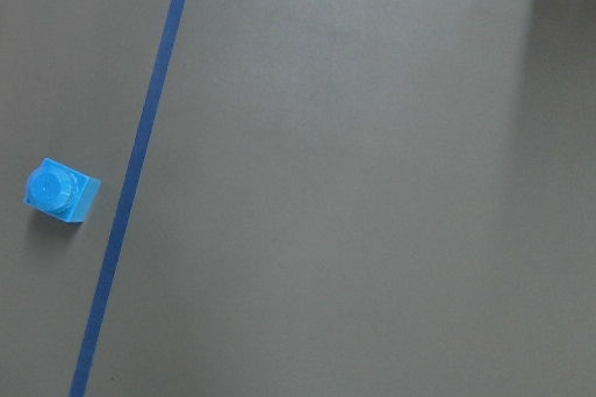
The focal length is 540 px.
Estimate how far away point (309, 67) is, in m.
0.39
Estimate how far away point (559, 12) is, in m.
0.39
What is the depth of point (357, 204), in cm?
37.7
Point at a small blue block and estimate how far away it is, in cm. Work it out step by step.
Location: (57, 189)
Edge pixels: (50, 215), (70, 168)
Size in pixels = √((70 - 50)² + (215 - 168)²) = 51 px
True size ≈ 3.1 cm
Depth = focal length × true size / size in pixels = 540 × 3.1 / 51 = 32.8 cm
